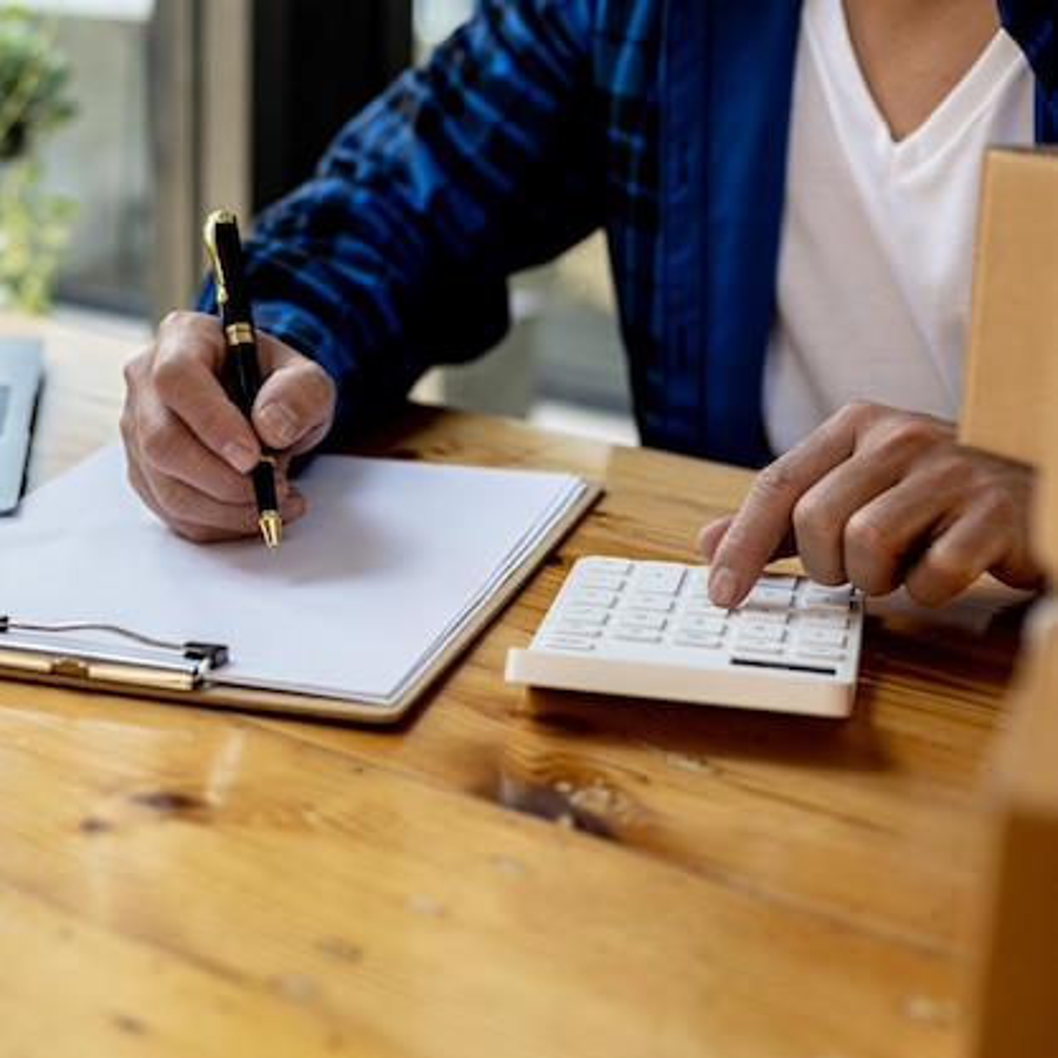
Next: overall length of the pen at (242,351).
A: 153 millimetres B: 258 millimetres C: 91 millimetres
A
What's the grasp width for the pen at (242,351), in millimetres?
13 millimetres
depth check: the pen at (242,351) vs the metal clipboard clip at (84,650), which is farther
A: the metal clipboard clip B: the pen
B
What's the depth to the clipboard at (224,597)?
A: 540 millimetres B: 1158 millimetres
B
